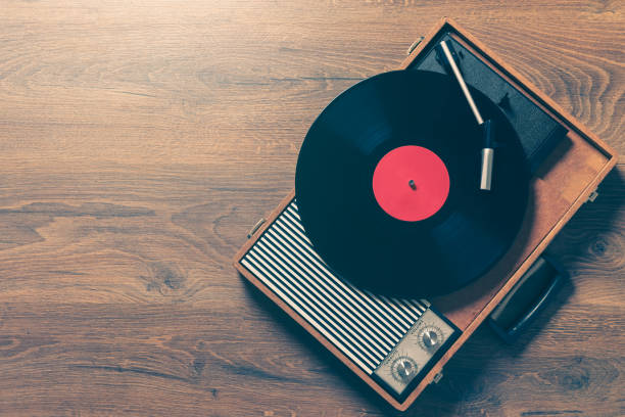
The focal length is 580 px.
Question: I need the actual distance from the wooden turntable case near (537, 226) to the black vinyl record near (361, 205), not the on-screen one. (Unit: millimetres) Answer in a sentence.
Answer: Taking depth into account, the wooden turntable case near (537, 226) and the black vinyl record near (361, 205) are 230 mm apart.

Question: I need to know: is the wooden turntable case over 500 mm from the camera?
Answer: Yes

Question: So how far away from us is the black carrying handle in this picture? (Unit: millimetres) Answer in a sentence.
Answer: The black carrying handle sits 852 mm from the camera.

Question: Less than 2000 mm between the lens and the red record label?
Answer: Yes

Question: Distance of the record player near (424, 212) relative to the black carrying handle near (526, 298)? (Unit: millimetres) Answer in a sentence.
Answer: The Euclidean distance from the black carrying handle near (526, 298) to the record player near (424, 212) measures 236 mm.

